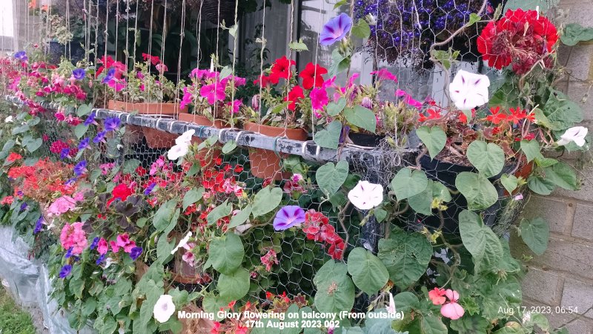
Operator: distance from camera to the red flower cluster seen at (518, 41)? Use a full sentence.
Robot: The red flower cluster seen at (518, 41) appears at a camera distance of 109.4 centimeters.
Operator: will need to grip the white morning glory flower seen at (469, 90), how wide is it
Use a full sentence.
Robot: The width of the white morning glory flower seen at (469, 90) is 6.4 centimeters.
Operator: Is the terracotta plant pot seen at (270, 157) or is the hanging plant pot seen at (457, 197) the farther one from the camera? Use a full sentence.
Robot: When the terracotta plant pot seen at (270, 157) and the hanging plant pot seen at (457, 197) are compared by camera distance, the farther is the terracotta plant pot.
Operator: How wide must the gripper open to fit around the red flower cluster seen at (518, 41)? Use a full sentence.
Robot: The red flower cluster seen at (518, 41) is approximately 10.7 centimeters in width.
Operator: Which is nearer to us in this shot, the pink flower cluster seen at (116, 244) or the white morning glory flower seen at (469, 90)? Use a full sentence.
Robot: Comparing the pink flower cluster seen at (116, 244) and the white morning glory flower seen at (469, 90), the smaller distance from the camera belongs to the white morning glory flower.
